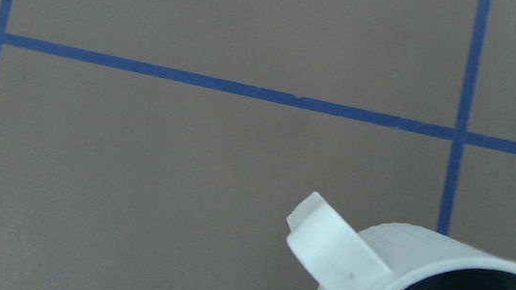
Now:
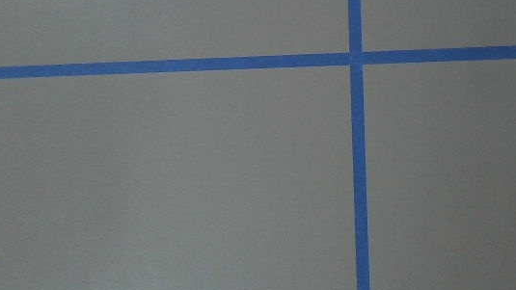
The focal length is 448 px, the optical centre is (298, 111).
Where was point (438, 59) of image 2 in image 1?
[66, 54]
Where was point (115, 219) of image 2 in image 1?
out of view
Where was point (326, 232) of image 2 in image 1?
out of view
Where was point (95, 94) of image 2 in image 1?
out of view
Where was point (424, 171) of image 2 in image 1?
[27, 150]
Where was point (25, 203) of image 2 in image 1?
out of view
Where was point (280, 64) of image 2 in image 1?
out of view
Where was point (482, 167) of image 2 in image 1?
[75, 159]
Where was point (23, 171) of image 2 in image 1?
out of view
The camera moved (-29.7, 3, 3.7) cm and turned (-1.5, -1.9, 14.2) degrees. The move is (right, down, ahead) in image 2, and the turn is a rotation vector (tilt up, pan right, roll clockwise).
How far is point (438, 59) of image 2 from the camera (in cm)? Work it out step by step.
Same point in image 1: (66, 54)
Lens distortion: small
With the camera's turn undone = (66, 54) rotated by (1.5, 1.9, -14.2) degrees = (76, 99)
Parallax in x = 76 − 438 = -362 px
Pixels from centre = 76 − 298 = -222 px
Depth = (focal length × move right − pixels from centre × move ahead) / parallax = (448 × (-29.7) − (-222) × 3.7) / (-362) = (-13305.6 − (-821.4)) / (-362) = -12484.2 / (-362) = 34.5 cm
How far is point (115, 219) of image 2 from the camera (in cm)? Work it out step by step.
Same point in image 1: out of view, so can't triangulate
Depth by eye ≈ 36.7 cm
